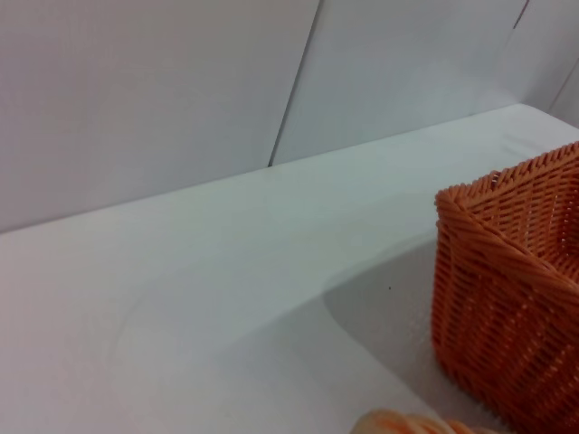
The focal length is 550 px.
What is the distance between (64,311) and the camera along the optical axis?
0.272 metres

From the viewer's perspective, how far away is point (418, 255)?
0.410 m

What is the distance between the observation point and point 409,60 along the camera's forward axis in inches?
20.58

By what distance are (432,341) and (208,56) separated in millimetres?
213

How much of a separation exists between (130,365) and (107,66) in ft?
0.503

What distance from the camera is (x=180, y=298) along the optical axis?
30.1 centimetres

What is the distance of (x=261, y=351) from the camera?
286mm

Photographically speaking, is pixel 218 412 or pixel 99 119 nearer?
pixel 218 412

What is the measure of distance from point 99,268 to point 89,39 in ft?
0.391

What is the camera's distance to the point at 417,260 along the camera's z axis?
0.403 meters

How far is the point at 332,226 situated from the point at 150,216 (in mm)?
134

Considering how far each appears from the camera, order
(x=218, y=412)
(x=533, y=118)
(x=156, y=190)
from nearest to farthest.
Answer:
(x=218, y=412) < (x=156, y=190) < (x=533, y=118)

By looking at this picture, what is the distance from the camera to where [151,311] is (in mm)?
287

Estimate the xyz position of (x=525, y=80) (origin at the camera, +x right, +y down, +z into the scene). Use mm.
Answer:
(352, -202, 811)

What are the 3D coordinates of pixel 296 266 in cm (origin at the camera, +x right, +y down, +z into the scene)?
(0.8, 3.0, 35.5)

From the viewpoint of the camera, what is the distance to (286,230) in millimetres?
386

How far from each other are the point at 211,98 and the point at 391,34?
0.648ft

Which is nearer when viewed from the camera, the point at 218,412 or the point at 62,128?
the point at 218,412

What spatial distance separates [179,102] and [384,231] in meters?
0.183

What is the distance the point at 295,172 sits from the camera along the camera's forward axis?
1.520ft

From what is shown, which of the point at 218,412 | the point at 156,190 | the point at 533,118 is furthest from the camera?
the point at 533,118

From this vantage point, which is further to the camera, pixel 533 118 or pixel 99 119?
pixel 533 118

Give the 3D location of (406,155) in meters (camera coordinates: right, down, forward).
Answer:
(0.125, -0.065, 0.562)
